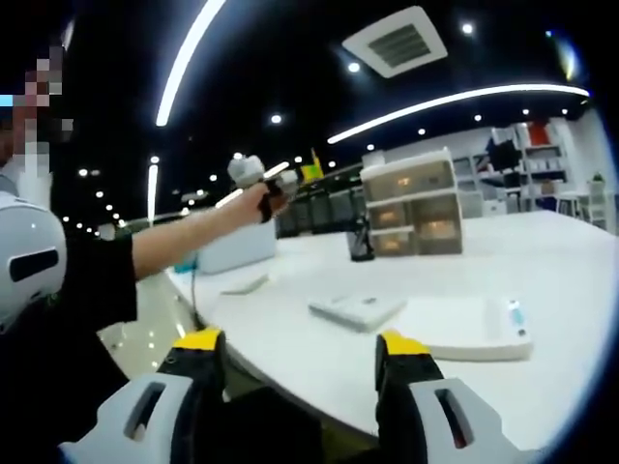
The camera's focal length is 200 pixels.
1. Taking depth into account, what's the distance between pixel (273, 274) and the white tray seen at (462, 330)?
1) 0.78 m 2) 0.51 m
2
2. Which is closer to the camera if you compare the white tray seen at (462, 330) and pixel (248, 255)?
1) the white tray seen at (462, 330) 2) pixel (248, 255)
1
3. depth of pixel (273, 274)
1) 0.59 m 2) 0.84 m
1
4. From this vantage point, how far off is pixel (287, 115)?
1) 6.36 m 2) 3.12 m
2
5. Can you tell how far pixel (399, 149) is from the camera?
1) 4.75 m 2) 3.25 m
1
6. how far away is pixel (340, 88) from the camera in this shot
1) 1.44 m 2) 2.48 m
2
7. Guess how far pixel (219, 242) is from the lens.
1) 6.91 m 2) 0.75 m 3) 3.30 m 4) 1.58 m
2
